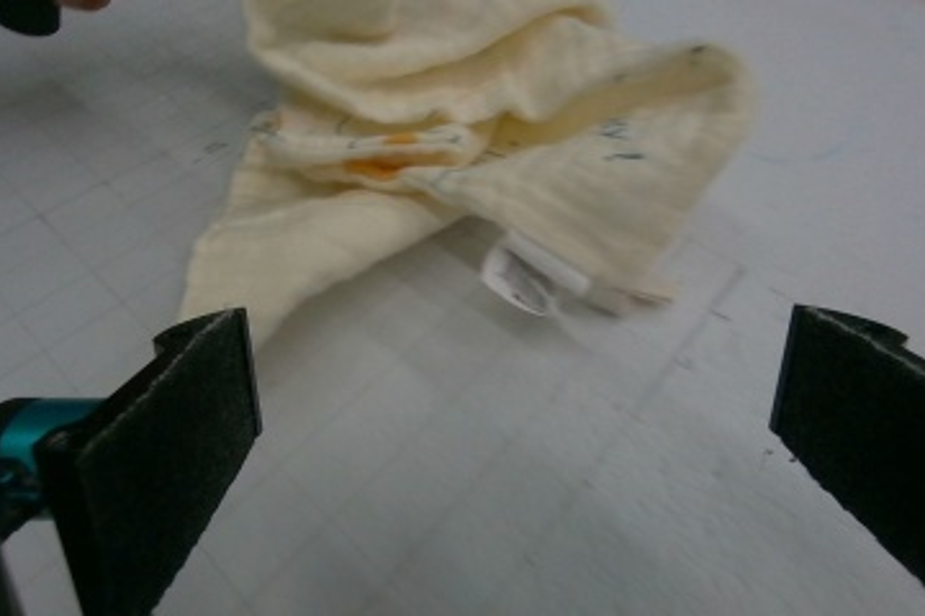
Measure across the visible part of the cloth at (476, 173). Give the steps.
Real size ≈ 15.1 cm
Edges: (237, 173), (718, 173)
Size in the image = 718 − 237 = 481 px
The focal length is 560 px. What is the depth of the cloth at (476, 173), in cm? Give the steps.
Depth = focal length × real size / size in the image = 560 × 15.1 / 481 = 17.6 cm
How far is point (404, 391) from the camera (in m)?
0.151
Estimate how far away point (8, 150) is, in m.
0.217
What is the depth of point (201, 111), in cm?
23.3
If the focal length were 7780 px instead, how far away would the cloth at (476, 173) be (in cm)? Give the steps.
Depth = focal length × real size / size in the image = 7780 × 15.1 / 481 = 244.2 cm
